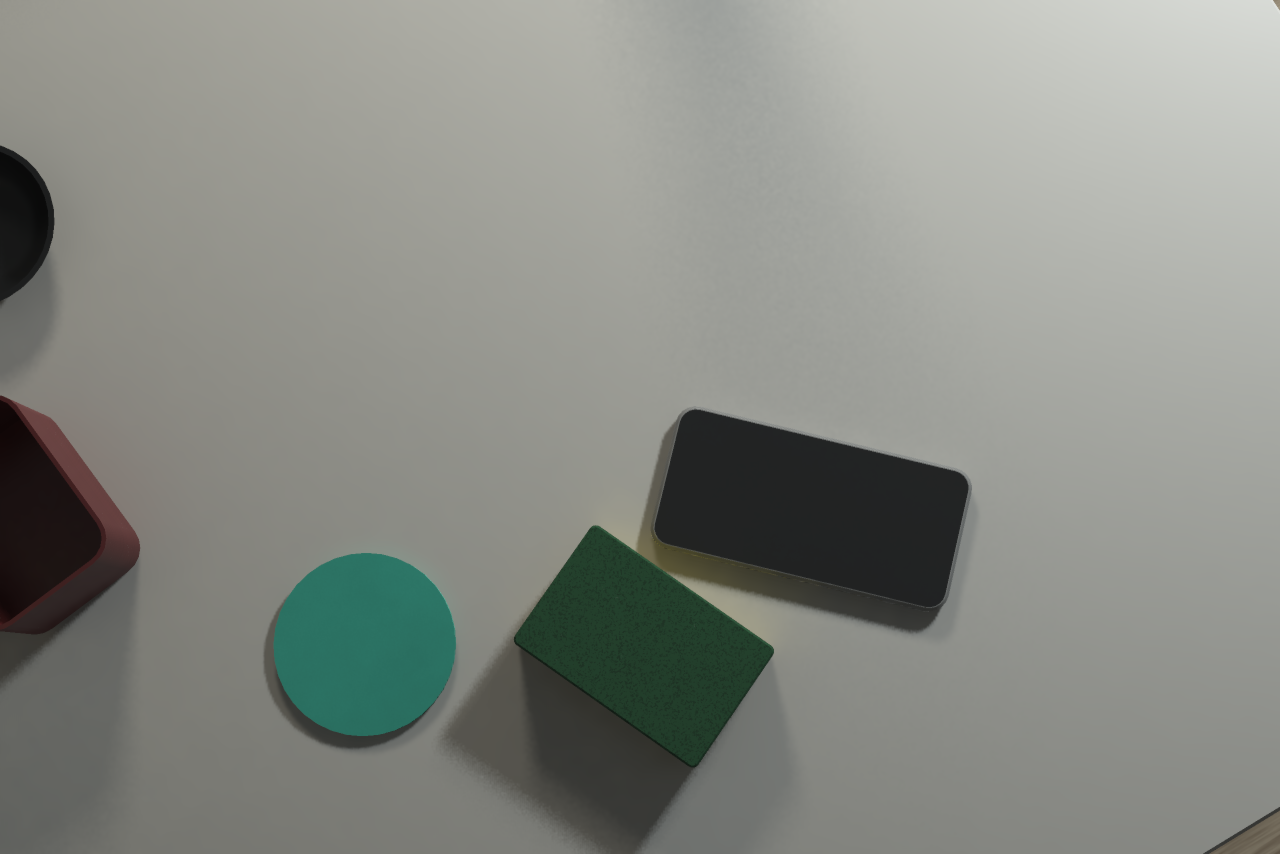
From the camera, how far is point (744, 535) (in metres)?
0.938

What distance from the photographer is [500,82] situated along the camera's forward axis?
3.217 ft

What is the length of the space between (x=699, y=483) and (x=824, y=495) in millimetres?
62

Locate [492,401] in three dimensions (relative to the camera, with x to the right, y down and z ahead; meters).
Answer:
(-0.074, -0.013, 0.957)

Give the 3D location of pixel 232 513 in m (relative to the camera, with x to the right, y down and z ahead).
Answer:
(-0.204, 0.043, 0.951)

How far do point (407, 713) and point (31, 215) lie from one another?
31.8cm

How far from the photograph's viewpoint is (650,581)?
0.912 m

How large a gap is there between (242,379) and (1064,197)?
1.401 ft

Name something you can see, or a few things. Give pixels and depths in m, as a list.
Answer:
- phone (811, 508): 0.939 m
- sponge (644, 646): 0.908 m

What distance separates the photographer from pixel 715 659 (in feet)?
2.975

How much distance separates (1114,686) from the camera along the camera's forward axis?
93.3 cm

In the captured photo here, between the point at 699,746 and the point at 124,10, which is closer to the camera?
the point at 699,746

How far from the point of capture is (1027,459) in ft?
3.116

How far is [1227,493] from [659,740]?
12.16 inches

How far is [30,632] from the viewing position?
3.045ft

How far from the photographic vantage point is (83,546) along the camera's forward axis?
947 mm

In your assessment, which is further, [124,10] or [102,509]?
[124,10]
